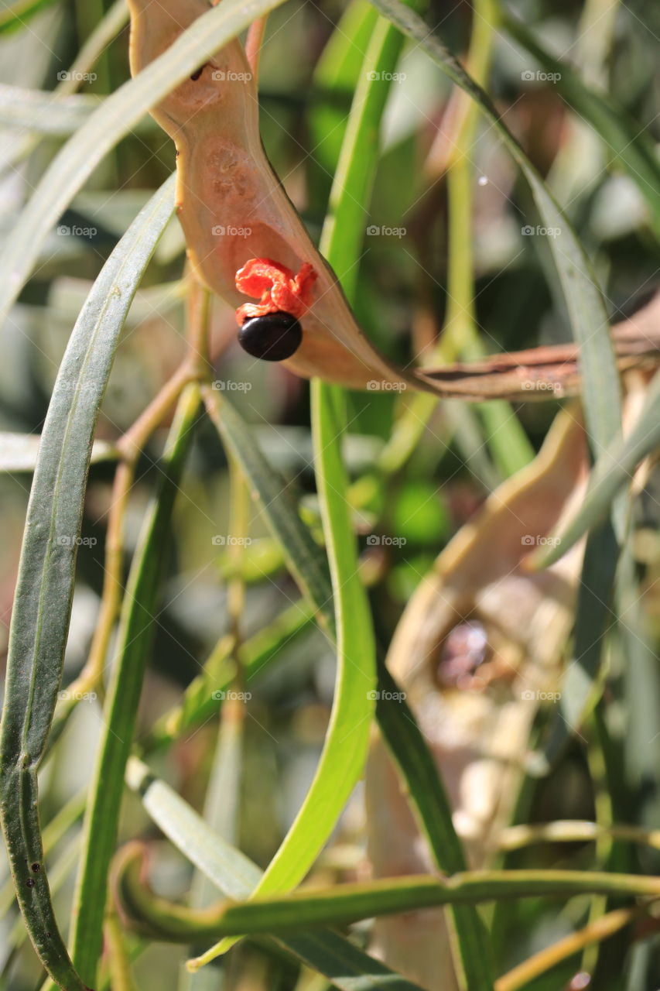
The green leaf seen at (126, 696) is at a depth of 12.8 cm.
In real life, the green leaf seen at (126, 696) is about 5.6 cm long.
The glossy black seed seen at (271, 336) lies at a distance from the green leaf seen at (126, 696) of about 3.8 cm.
